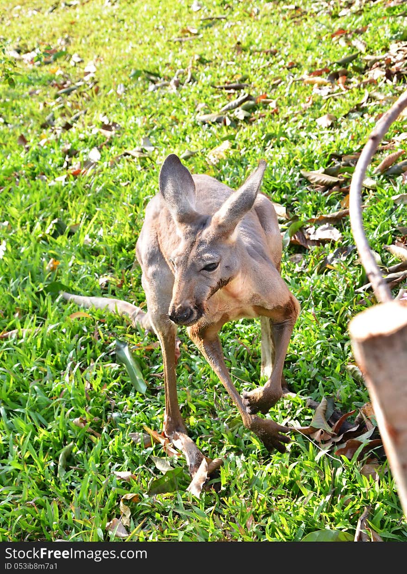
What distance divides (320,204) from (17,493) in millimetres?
2769

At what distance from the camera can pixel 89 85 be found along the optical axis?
788 cm

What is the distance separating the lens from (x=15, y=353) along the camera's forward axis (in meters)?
3.86

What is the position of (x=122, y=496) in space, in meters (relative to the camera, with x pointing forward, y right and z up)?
(2.93, -0.39, -1.01)

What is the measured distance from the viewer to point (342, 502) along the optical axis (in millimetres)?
2543

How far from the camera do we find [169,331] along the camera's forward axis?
3256mm

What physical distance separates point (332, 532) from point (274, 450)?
0.60 metres

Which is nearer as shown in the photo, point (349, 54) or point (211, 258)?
point (211, 258)

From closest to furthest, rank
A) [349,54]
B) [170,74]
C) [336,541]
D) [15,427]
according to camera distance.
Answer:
[336,541]
[15,427]
[349,54]
[170,74]

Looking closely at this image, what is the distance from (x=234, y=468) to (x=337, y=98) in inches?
150

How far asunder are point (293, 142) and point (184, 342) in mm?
2258

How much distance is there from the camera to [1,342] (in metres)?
4.04

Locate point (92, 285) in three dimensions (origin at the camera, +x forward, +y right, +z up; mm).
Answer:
(4387, -801, 10)

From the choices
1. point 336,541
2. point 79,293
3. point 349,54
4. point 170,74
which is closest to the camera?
point 336,541

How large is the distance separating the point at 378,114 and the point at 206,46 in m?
3.46

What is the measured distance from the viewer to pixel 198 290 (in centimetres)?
251

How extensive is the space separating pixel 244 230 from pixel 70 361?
1.41 metres

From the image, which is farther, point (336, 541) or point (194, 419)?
point (194, 419)

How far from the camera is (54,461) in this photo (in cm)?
319

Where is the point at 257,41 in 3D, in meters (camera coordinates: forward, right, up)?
(7.21, 0.64, 2.91)

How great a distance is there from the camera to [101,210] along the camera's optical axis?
511cm

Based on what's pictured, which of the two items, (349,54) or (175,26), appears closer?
(349,54)

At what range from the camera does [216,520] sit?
264 centimetres
